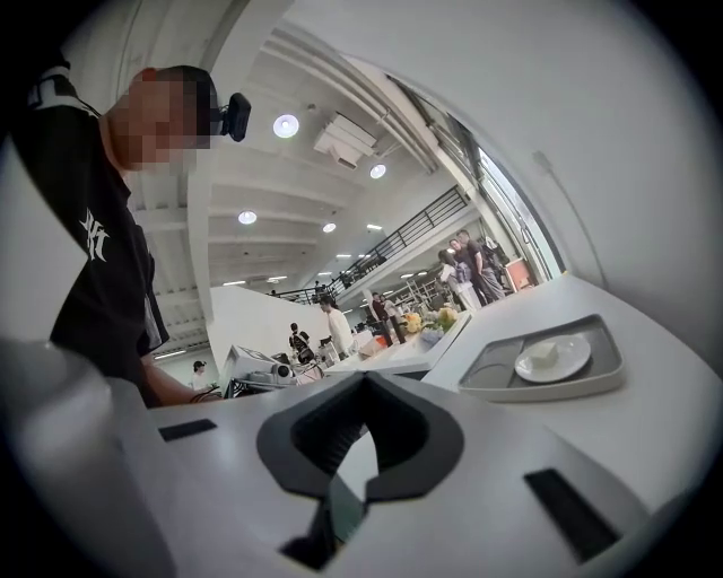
- Give the depth of the spot at [372, 286] relative to the camera.
- 6.06 metres
- does the spot at [276, 282] exceed 3 metres in distance from the camera
(Y/N)
- Y
- Which is closer: the spot at [313, 277], the spot at [252, 152]?
- The spot at [252, 152]
- Verify: the spot at [479, 365] has smaller depth from the camera than the spot at [229, 323]. (Y/N)
- Y
- Report the depth value at the spot at [401, 360].
- 0.66 metres
- Tell me the distance between the spot at [276, 282] and the spot at [252, 152].
- 4.78 metres
- What is the direct line distance between the spot at [313, 277] and the spot at [401, 360]?
- 6.43 metres
